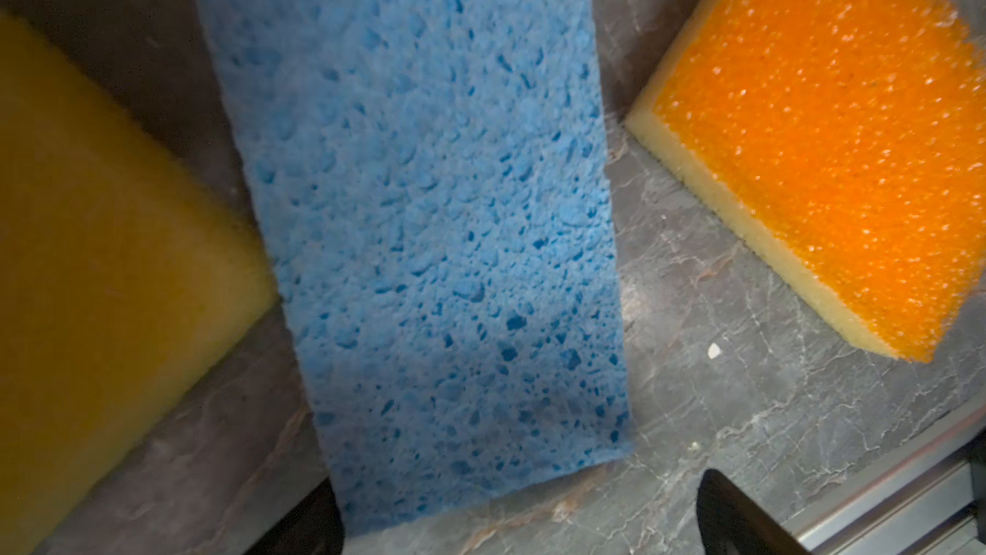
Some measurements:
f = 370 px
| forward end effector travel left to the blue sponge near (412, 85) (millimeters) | 21 |
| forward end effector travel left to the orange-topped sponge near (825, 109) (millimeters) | 37 |
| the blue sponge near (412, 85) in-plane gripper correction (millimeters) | 22 left; 87 up |
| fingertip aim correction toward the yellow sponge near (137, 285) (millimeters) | 63 left; 60 up |
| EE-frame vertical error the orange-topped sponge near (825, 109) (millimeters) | 82 up |
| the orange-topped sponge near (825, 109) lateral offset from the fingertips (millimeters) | 74 right |
